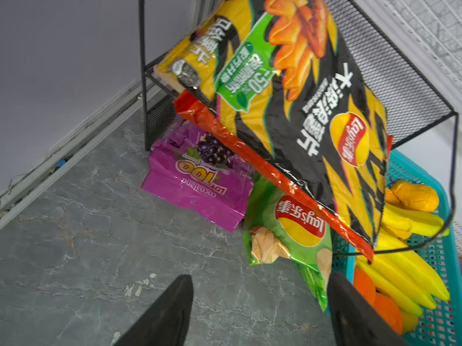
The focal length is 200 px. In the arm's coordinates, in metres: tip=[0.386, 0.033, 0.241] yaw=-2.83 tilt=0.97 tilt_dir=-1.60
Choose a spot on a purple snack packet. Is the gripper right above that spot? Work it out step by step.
Purple snack packet: pixel (197, 186)
Where the gripper would land: (182, 277)
Gap right in the image ~ -0.008 m (as if seen from straight overhead; perspective puts the point's pixel right of the landing spot)
Gap up in the image ~ 0.096 m
Image right, in the arm's axes = (cos(yaw), sin(yaw)) = (cos(-2.83), sin(-2.83)) = (-0.952, -0.307)
Image up, in the arm's axes = (-sin(yaw), cos(yaw)) = (0.307, -0.952)
Move = gap right * image right + gap up * image up = -0.008 * (-0.952, -0.307) + 0.096 * (0.307, -0.952) = (0.037, -0.089) m
Target = tip + move = (0.386, 0.033) + (0.037, -0.089) = (0.423, -0.056) m
Distance to move = sqrt(0.037**2 + (-0.089)**2) = 0.096 m
Lined up (within 0.02 m)? 0.096 >= 0.02, so no
